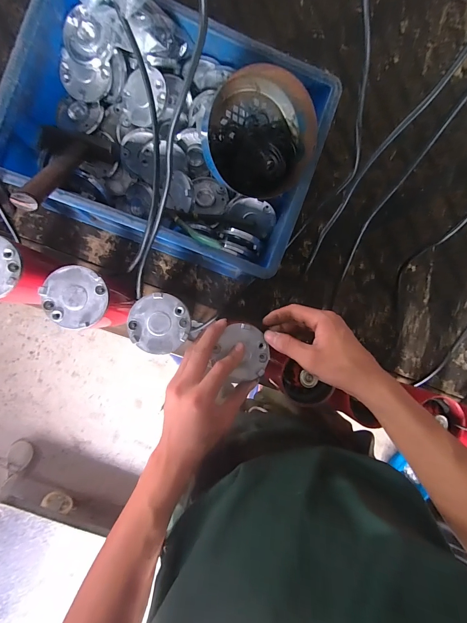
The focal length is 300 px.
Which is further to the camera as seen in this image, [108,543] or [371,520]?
[108,543]

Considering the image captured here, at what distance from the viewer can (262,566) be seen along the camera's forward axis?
24.6 centimetres

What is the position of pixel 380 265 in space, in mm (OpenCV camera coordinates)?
(286, -90, 587)

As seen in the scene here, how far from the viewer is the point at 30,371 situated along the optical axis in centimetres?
129.9

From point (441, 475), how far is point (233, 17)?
0.758 meters

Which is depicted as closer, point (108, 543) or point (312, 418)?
point (108, 543)

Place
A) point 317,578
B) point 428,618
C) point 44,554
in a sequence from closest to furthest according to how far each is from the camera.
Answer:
1. point 428,618
2. point 317,578
3. point 44,554

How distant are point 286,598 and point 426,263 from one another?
58.7 cm

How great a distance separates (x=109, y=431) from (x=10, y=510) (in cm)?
41.1

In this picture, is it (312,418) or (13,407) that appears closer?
(312,418)

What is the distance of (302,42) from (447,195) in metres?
0.402

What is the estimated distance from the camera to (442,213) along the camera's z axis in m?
0.599

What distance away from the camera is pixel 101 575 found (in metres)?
0.309

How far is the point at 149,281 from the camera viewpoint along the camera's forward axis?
0.530 metres

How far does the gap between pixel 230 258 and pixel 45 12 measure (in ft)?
1.282

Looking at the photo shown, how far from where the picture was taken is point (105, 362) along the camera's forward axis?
133.3cm

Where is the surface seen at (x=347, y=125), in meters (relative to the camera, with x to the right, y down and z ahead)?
(0.217, -0.354, 0.575)

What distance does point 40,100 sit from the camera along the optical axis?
42.1 cm

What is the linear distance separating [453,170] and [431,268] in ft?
0.656

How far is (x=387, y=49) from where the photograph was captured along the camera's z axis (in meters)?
0.584

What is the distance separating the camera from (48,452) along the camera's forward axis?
1.314 m

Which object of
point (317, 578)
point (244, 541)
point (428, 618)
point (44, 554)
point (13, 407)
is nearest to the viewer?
point (428, 618)

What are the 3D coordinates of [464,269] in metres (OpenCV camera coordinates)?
(0.466, -0.085, 0.609)
